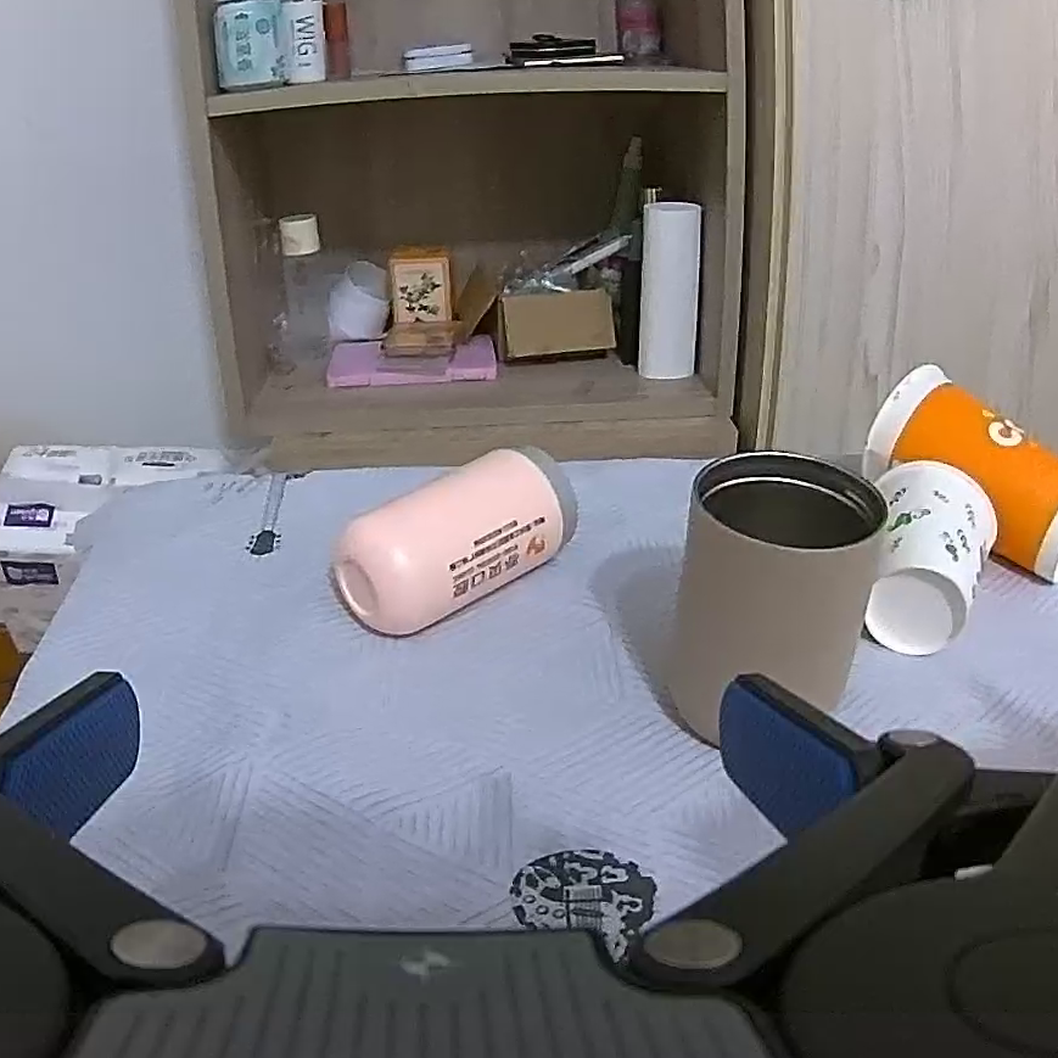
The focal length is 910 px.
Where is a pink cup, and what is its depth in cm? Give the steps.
Pixel: (455, 539)
Edge pixels: (341, 599), (568, 483)
Size in the image = √((568 - 341)² + (599 - 483)²) = 255 px
Real size ≈ 12.3 cm
Distance from the camera = focal length · real size / size in the image = 910 · 12.3 / 255 = 43.9 cm
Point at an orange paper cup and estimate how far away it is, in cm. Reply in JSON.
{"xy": [985, 470], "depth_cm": 42.6}
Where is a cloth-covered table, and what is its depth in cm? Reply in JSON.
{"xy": [359, 763], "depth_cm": 35.2}
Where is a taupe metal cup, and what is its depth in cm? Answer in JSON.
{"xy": [770, 606], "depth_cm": 30.2}
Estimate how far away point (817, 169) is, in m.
0.688
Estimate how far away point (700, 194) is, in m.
0.840
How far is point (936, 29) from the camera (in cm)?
62.1
